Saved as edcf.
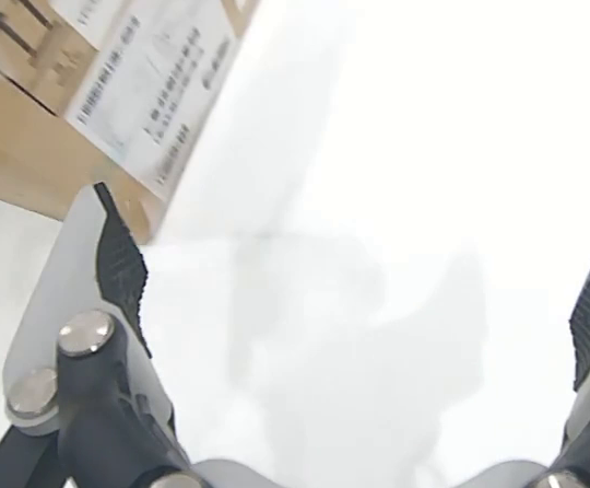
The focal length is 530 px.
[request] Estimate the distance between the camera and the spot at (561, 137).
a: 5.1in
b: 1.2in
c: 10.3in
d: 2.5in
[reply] c
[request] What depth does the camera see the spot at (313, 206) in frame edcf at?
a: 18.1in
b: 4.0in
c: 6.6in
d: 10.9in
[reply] d
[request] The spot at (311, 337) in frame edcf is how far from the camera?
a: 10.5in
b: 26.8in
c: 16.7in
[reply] a
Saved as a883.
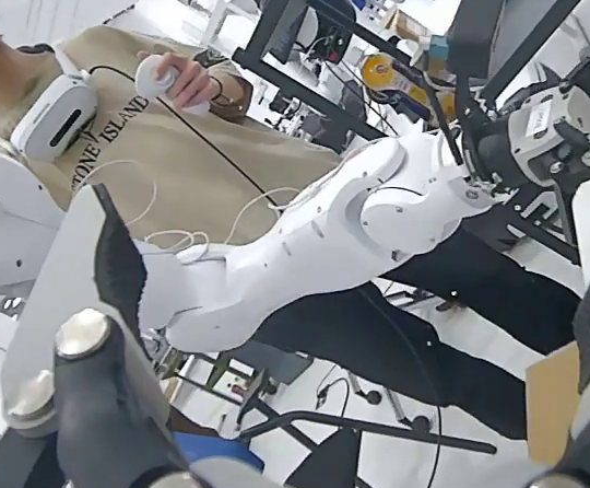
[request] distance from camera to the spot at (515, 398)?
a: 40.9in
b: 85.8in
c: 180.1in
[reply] a
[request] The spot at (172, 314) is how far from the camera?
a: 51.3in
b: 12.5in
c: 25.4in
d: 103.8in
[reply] c
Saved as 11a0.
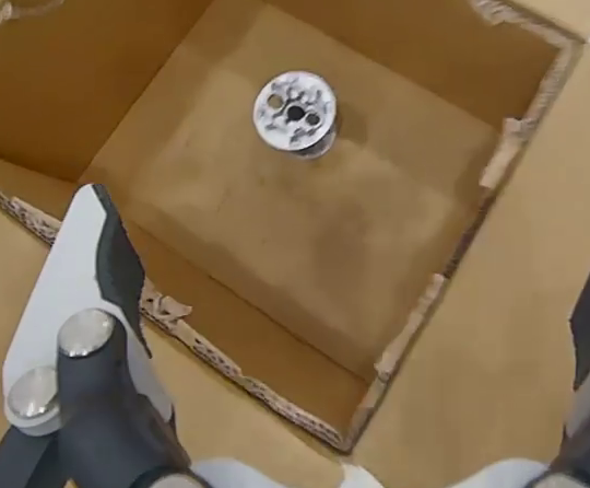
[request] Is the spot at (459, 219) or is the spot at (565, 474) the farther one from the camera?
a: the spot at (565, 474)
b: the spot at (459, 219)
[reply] b
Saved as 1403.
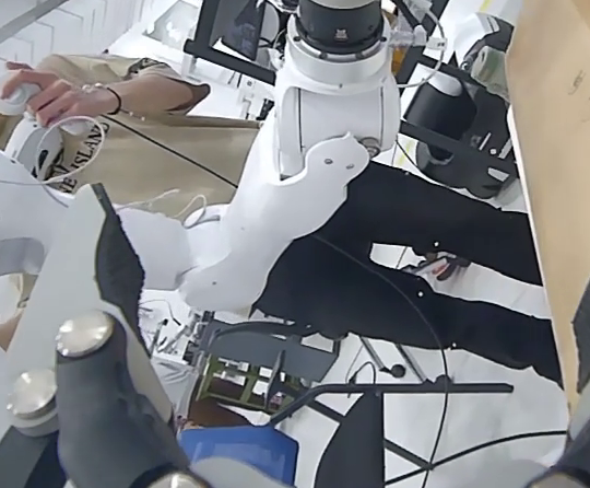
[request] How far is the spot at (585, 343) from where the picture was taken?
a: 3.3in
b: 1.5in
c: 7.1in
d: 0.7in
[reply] a
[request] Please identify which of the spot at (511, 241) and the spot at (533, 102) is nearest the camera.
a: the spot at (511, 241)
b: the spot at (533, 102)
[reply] b
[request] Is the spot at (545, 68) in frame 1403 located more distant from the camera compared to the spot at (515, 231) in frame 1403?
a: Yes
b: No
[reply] b
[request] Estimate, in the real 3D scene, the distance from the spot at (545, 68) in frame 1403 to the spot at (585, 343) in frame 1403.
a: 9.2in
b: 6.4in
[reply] a
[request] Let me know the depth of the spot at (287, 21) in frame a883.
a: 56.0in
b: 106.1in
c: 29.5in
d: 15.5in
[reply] c
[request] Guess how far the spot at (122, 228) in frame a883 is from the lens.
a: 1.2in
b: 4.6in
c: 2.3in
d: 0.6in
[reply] b
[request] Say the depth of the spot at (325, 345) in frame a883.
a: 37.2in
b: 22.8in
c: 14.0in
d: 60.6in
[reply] a
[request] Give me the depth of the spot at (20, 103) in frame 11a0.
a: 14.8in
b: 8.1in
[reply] a
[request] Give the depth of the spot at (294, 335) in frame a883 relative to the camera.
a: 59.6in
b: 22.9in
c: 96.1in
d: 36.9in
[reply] d
